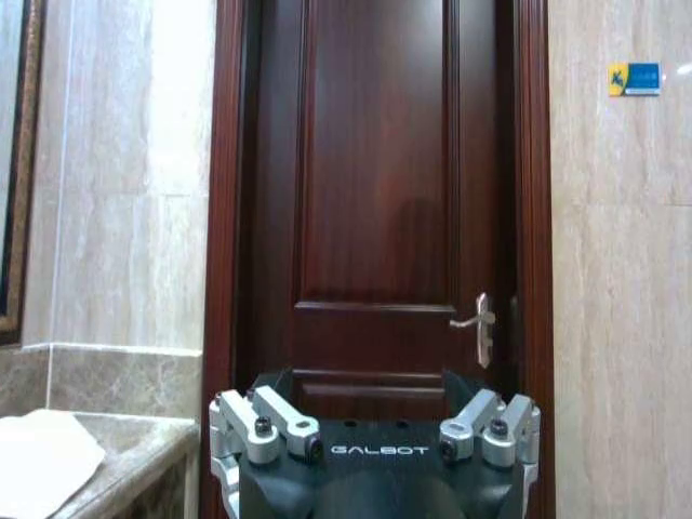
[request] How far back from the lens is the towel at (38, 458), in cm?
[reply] 55cm
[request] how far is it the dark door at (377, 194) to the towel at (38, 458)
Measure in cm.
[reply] 79cm
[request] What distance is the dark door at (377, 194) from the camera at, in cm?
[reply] 97cm
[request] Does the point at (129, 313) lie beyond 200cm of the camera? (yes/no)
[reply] No
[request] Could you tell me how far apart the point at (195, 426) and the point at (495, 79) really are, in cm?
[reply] 103cm
